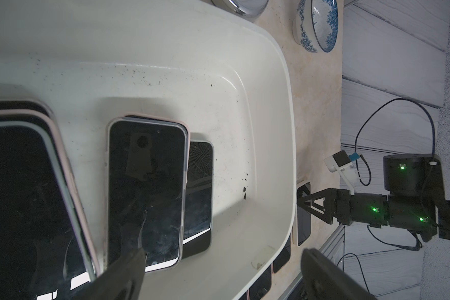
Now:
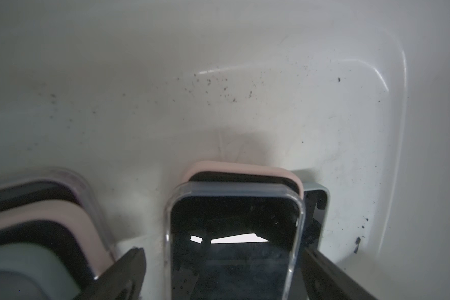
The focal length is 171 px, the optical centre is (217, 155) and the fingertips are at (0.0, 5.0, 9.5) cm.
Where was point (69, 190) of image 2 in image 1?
[44, 109]
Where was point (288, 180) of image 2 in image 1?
[180, 125]
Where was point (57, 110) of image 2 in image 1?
[38, 69]
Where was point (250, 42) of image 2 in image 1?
[156, 56]
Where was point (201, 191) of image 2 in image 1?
[128, 119]
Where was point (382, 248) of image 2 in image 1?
[257, 191]
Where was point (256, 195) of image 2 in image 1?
[160, 124]
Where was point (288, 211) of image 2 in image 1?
[179, 135]
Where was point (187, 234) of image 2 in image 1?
[120, 144]
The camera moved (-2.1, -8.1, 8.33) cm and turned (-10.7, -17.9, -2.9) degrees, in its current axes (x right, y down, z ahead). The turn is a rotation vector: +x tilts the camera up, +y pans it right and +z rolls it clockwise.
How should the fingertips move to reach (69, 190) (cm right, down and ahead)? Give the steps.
In image 1: (44, 109)
Lens distortion: small
Corrected for the turn = (44, 109) rotated by (10.7, 17.9, 2.9) degrees = (124, 80)
Shift in y = 80 − 190 = -110 px
Pixels from centre = 80 − 155 = -75 px
Depth = (focal length × move down − pixels from centre × move ahead) ÷ shift = (171 × (-8.1) − (-75) × 8.33) ÷ (-110) = (-1385.1 − (-624.75)) ÷ (-110) = -760.35 ÷ (-110) = 6.9 cm
Right of the camera = (x − centre x) × depth ÷ focal length = (69 − 217) × 6.9 ÷ 171 = -6.0 cm
Down from the camera = (y − centre y) × depth ÷ focal length = (190 − 155) × 6.9 ÷ 171 = 1.4 cm
Offset = (right, down, depth) − fingertips = (-6.0, 1.4, 6.9) − (0.0, 5.0, 9.5) = (-6.0, -3.6, -2.6) cm
If I closed now, would that point be between the fingertips? no
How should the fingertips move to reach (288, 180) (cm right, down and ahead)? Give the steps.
In image 1: (180, 125)
Lens distortion: small
Corrected for the turn = (180, 125) rotated by (10.7, 17.9, 2.9) degrees = (236, 91)
Shift in y = 91 − 180 = -89 px
Pixels from centre = 91 − 155 = -64 px
Depth = (focal length × move down − pixels from centre × move ahead) ÷ shift = (171 × (-8.1) − (-64) × 8.33) ÷ (-89) = (-1385.1 − (-533.12)) ÷ (-89) = -851.98 ÷ (-89) = 9.6 cm
Right of the camera = (x − centre x) × depth ÷ focal length = (288 − 217) × 9.6 ÷ 171 = 4.0 cm
Down from the camera = (y − centre y) × depth ÷ focal length = (180 − 155) × 9.6 ÷ 171 = 1.4 cm
Offset = (right, down, depth) − fingertips = (4.0, 1.4, 9.6) − (0.0, 5.0, 9.5) = (4.0, -3.6, 0.1) cm
If I closed now, would that point be between the fingertips? no
